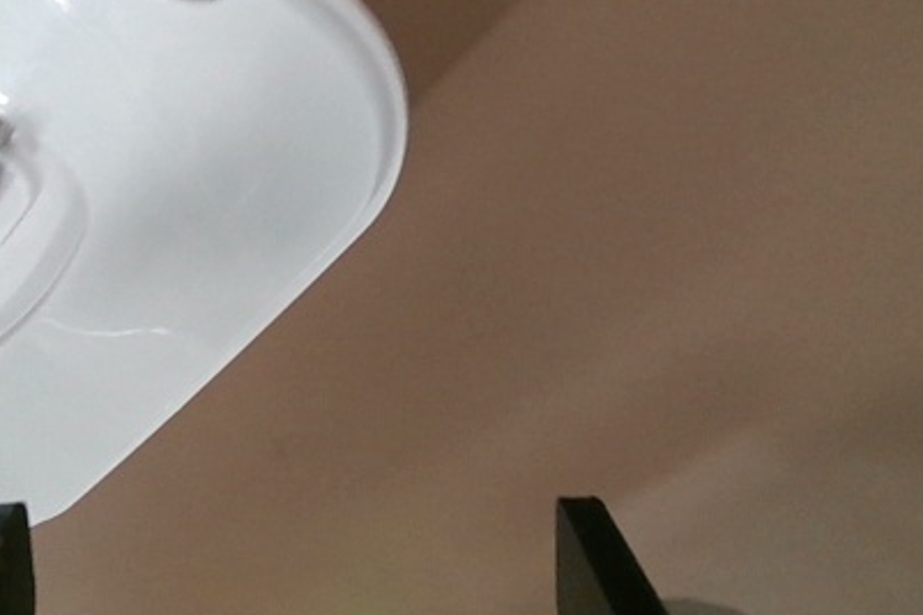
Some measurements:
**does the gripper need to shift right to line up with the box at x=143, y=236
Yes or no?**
no

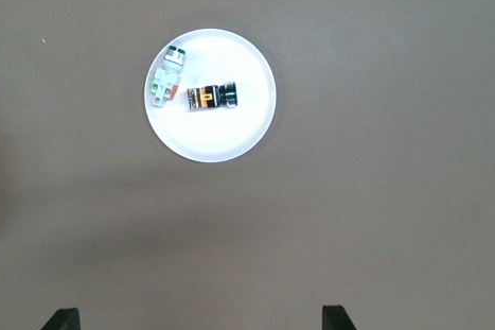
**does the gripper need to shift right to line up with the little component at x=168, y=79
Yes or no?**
no

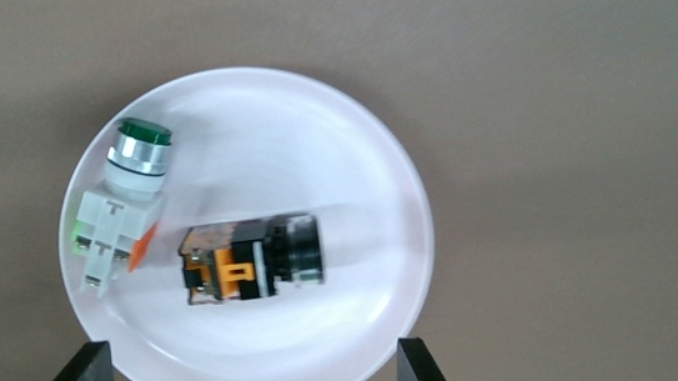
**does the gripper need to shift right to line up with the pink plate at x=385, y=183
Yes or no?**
yes

